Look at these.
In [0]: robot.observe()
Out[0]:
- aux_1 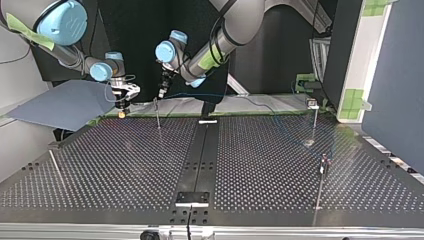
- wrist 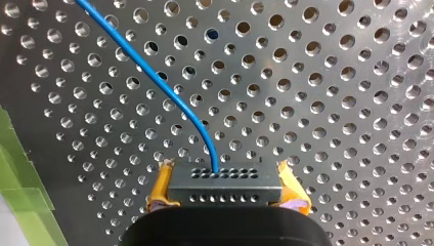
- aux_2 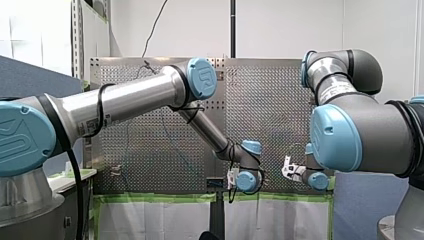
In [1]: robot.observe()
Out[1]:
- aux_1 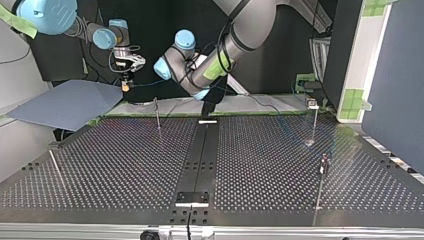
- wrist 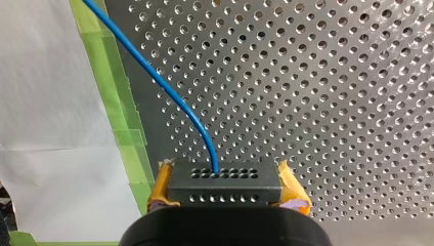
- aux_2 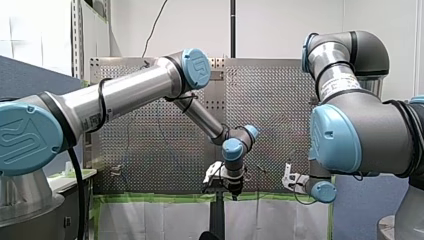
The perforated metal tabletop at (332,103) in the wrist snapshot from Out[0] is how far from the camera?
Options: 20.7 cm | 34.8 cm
20.7 cm
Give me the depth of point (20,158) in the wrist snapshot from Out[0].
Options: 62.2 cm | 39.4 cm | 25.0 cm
25.0 cm
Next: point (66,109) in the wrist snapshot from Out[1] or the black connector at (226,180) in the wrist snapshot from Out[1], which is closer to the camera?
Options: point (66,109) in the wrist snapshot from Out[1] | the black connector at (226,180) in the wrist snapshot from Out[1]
the black connector at (226,180) in the wrist snapshot from Out[1]
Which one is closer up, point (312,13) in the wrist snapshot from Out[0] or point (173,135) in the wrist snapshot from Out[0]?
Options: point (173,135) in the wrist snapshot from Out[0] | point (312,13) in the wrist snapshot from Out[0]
point (312,13) in the wrist snapshot from Out[0]
